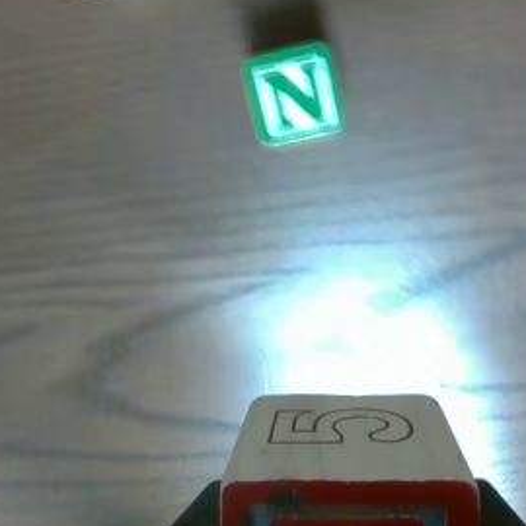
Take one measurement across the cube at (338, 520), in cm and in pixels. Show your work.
Real size ≈ 2.9 cm
Edge pixels: (223, 520), (478, 520)
Size in pixels = 478 - 223 = 255 px
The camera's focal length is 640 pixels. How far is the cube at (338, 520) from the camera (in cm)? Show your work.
Depth = focal length * real size / size in pixels = 640 * 2.9 / 255 = 7.3 cm
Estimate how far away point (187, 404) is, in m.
0.287
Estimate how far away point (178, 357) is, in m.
0.279
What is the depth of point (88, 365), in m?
0.279
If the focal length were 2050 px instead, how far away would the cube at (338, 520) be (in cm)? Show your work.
Depth = focal length * real size / size in pixels = 2050 * 2.9 / 255 = 23.3 cm
